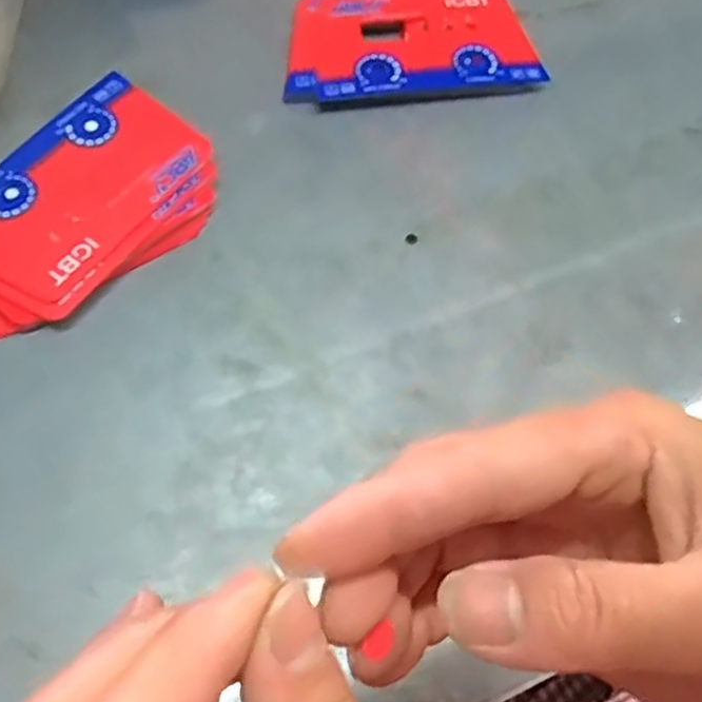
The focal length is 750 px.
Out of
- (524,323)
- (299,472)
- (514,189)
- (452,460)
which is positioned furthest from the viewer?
(514,189)

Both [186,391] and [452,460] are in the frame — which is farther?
[186,391]

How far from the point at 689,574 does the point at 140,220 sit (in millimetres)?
330

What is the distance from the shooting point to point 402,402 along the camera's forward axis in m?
0.366

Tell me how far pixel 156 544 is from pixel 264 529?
0.161ft

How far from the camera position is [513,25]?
0.489 m

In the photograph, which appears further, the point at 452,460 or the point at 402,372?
the point at 402,372

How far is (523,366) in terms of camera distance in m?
0.375

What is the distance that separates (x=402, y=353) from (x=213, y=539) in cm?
12.9

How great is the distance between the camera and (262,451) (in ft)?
1.164

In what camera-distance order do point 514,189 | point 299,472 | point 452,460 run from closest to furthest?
point 452,460 → point 299,472 → point 514,189

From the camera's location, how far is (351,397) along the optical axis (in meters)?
0.367

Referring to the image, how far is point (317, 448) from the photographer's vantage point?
0.355 meters

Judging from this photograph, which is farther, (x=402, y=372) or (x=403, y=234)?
(x=403, y=234)

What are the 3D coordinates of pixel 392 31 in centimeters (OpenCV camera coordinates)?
(2.7, -20.6, 48.1)

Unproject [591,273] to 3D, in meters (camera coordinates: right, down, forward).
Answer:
(0.131, -0.042, 0.407)

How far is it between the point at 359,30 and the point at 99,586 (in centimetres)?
36.3

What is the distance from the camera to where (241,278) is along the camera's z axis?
0.402m

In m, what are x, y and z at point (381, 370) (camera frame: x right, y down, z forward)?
(0.015, 0.010, 0.376)

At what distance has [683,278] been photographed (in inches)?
15.85

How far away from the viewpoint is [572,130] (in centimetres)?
46.0

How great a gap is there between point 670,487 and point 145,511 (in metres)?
0.253

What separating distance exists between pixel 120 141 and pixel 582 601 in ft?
1.201
